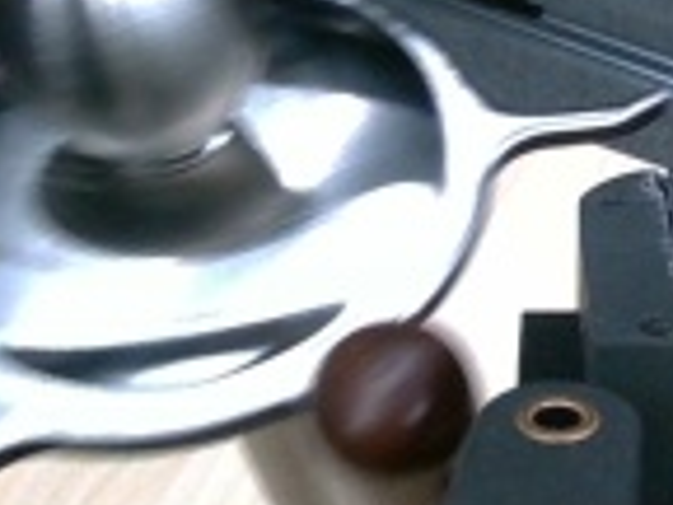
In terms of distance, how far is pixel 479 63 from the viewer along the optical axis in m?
1.617

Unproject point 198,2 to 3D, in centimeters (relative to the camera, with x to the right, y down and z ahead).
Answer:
(-1.5, -2.9, 12.2)

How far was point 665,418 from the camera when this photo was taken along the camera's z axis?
0.080 metres

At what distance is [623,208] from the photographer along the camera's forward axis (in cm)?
11.1

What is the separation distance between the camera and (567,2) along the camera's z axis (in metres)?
1.672

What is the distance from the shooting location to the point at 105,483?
56.5cm

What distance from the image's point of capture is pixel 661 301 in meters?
0.085

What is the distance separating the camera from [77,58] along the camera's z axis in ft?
0.395

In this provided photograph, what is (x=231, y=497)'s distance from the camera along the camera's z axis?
1.799ft

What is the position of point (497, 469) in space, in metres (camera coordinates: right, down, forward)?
(0.011, 0.014, 0.067)

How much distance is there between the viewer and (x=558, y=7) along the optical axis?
5.460 ft
